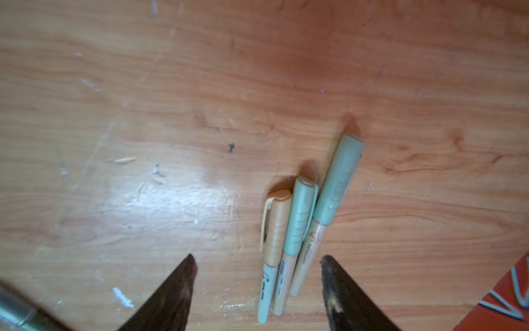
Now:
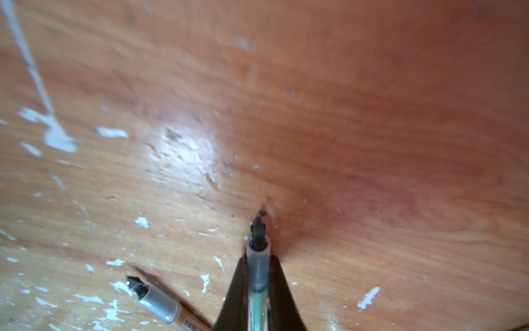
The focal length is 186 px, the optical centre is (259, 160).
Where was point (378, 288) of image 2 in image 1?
[115, 288]
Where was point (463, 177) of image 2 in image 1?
[45, 212]
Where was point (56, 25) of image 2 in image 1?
out of view
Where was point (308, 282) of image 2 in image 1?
[64, 298]
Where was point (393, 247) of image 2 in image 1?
[76, 259]
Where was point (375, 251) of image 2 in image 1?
[70, 264]
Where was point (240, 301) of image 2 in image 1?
on the gripper
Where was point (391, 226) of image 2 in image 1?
[54, 247]
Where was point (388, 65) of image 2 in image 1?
out of view
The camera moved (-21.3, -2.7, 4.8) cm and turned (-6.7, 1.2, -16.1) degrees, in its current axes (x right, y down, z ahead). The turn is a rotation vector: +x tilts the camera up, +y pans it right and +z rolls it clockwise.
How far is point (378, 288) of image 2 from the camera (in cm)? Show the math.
Same point in image 1: (115, 288)
Lens distortion: small, but non-square pixels can throw off triangulation
Depth by eye ≈ 11.0 cm
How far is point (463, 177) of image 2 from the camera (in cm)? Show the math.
Same point in image 1: (45, 212)
Lens distortion: small
Without the rotation = (45, 212) rotated by (6.7, -1.2, 16.1) degrees = (34, 128)
Disparity in x = 34 − 463 = -429 px
Pixels from centre = 34 − 259 = -225 px
Depth = (focal length × move right − pixels from centre × move ahead) / disparity = (186 × (-21.3) − (-225) × 4.8) / (-429) = (-3961.8 − (-1080)) / (-429) = -2881.8 / (-429) = 6.7 cm
